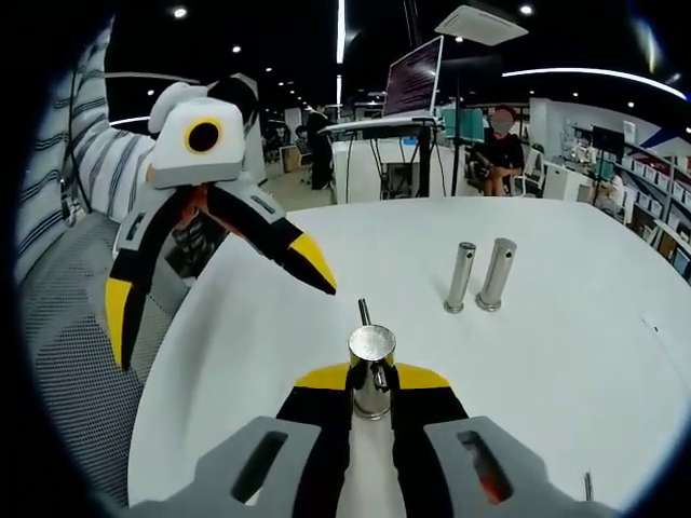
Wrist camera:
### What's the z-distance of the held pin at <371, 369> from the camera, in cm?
8.8 centimeters

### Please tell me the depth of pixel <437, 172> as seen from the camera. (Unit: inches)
71.9 inches

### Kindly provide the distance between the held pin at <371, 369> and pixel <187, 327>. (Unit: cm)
20.7 centimeters

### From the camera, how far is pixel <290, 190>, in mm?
3667 millimeters

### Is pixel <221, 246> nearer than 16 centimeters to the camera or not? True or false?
false

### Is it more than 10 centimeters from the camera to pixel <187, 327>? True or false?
true

